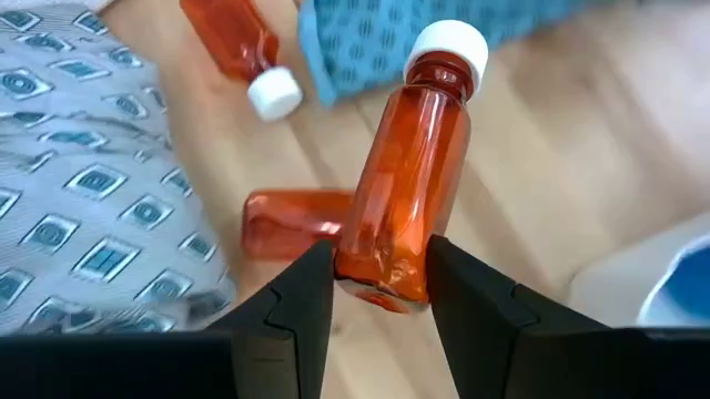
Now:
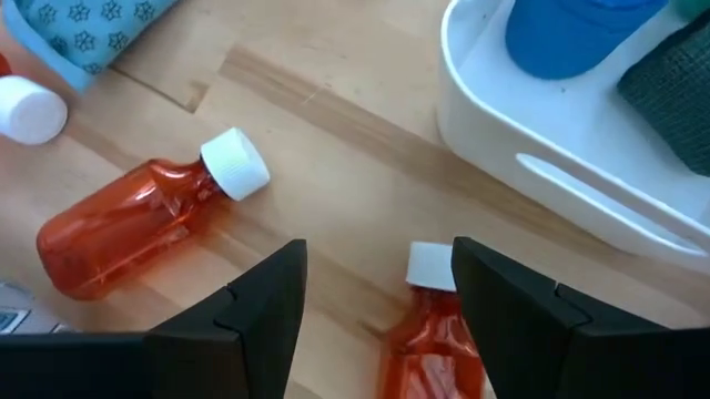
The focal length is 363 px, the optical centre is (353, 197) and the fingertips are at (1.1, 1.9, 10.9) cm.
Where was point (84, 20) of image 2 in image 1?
[357, 60]
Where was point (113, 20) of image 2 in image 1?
[377, 70]
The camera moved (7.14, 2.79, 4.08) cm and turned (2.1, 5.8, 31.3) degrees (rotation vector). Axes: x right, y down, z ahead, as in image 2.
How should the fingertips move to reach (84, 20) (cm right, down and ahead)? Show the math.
Same point in image 1: (357, 60)
Lens distortion: small
Without the rotation = (357, 60) rotated by (-2.1, -5.8, -31.3) degrees = (254, 100)
Disparity in x = 254 - 84 = 170 px
Pixels from centre = 254 - 353 = -99 px
Depth = (focal length * move right - pixels from centre * move ahead) / disparity = (363 * 7.14 - (-99) * 4.08) / 170 = (2591.82 - (-403.92)) / 170 = 2995.74 / 170 = 17.6 cm
Right of the camera ≈ -13.2 cm
Down from the camera ≈ -8.7 cm
From the fingertips = (right, down, depth) - fingertips = (-13.2, -8.7, 17.6) - (1.1, 1.9, 10.9) = (-14.3, -10.6, 6.7) cm
If I closed now, would that point be between the fingertips? no
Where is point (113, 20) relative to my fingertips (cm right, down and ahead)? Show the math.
Same point in image 1: (377, 70)
Lens distortion: small
Without the rotation = (377, 70) rotated by (-2.1, -5.8, -31.3) degrees = (276, 99)
Disparity in x = 276 - 113 = 163 px
Pixels from centre = 276 - 353 = -77 px
Depth = (focal length * move right - pixels from centre * move ahead) / disparity = (363 * 7.14 - (-77) * 4.08) / 163 = (2591.82 - (-314.16)) / 163 = 2905.98 / 163 = 17.8 cm
Right of the camera ≈ -11.9 cm
Down from the camera ≈ -8.8 cm
From the fingertips = (right, down, depth) - fingertips = (-11.9, -8.8, 17.8) - (1.1, 1.9, 10.9) = (-13.0, -10.7, 6.9) cm
If I closed now, would that point be between the fingertips? no
